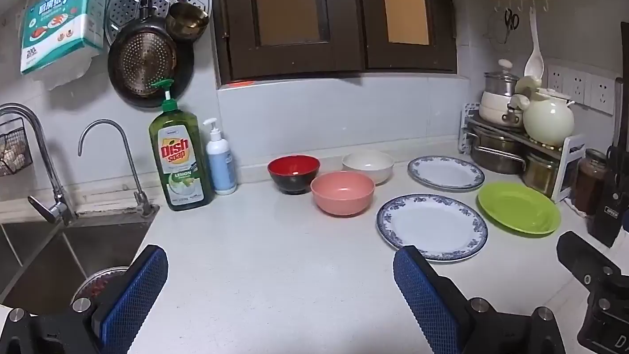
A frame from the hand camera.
**Which way should the camera turn, right or left, for the dish soap bottle at (176, 141) to still be visible after whatever is at the centre of the current view has left the frame?**
Left.

**If you ran np.flipud on the photo, which side would the blue-patterned plate at (445, 229) appear on, left or right?**
Right.

